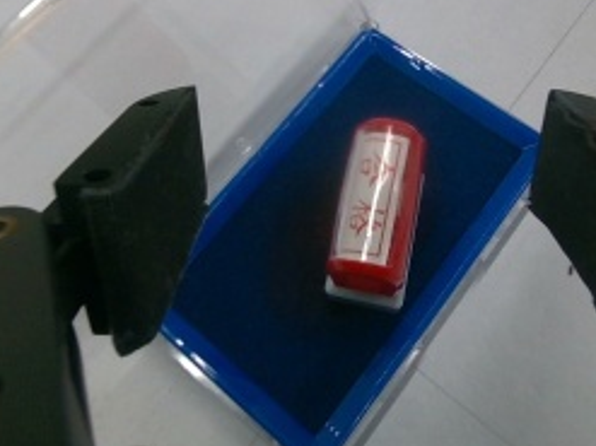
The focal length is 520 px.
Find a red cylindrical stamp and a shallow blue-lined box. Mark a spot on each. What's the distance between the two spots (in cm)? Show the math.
Red cylindrical stamp: pixel (375, 213), depth ≈ 14.5 cm
Shallow blue-lined box: pixel (271, 307), depth ≈ 16.9 cm
Difference across the image ≈ 4.5 cm
Depth difference = 16.9 - 14.5 = 2.4 cm
Total distance = sqrt(difference across the image^2 + depth difference^2) = sqrt(4.5^2 + 2.4^2) = 5.1 cm
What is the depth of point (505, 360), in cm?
17.2
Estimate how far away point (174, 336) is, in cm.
16.7
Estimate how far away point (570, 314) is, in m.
0.176
